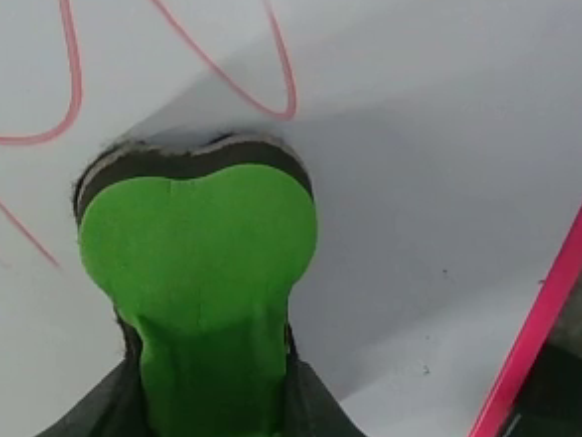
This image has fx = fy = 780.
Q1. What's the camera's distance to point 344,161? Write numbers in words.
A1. Thirteen centimetres.

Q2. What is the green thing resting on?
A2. A white surface

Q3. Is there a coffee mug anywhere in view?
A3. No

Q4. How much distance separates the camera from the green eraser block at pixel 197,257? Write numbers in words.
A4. Twelve centimetres.

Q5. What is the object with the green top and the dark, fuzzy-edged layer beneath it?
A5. It looks like an eraser for wiping off marker.

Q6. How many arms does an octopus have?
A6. An octopus has eight arms.

